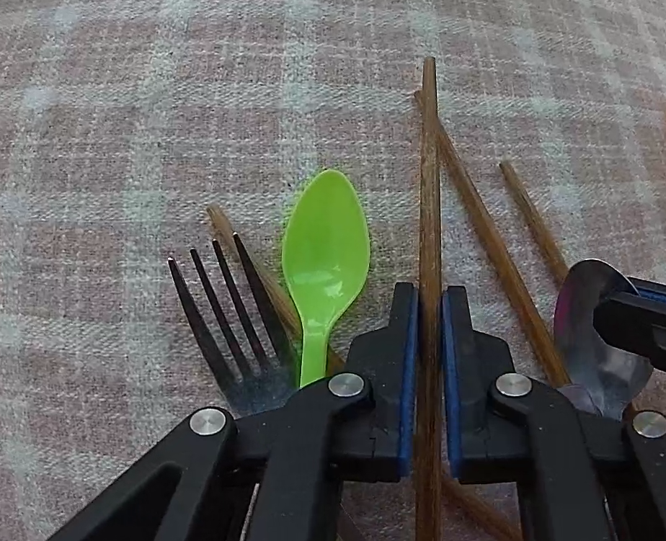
[request] Need to know if the point at (411, 315) is further from the camera than the point at (415, 16).
Options: Yes | No
[reply] No
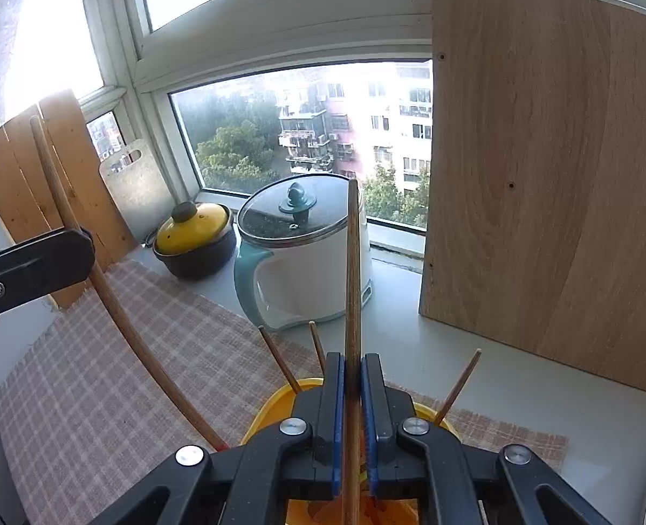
[request] Need to know if the point at (442, 469) is further from the camera than the point at (430, 57).
Options: No | Yes
[reply] No
